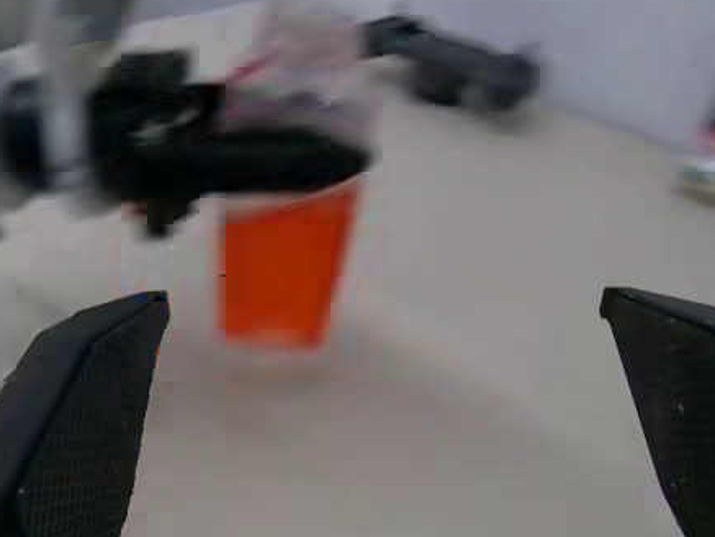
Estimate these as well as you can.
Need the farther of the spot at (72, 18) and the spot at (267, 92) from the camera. Looks like the spot at (267, 92).
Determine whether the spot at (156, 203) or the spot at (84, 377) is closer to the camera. The spot at (84, 377) is closer.
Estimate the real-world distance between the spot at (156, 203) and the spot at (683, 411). About 22.1 centimetres.
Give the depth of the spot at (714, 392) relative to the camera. It's about 7.8 centimetres away.
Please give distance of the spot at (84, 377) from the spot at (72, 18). Around 18.5 centimetres.
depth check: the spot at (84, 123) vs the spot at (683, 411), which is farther The spot at (84, 123), I'd say.
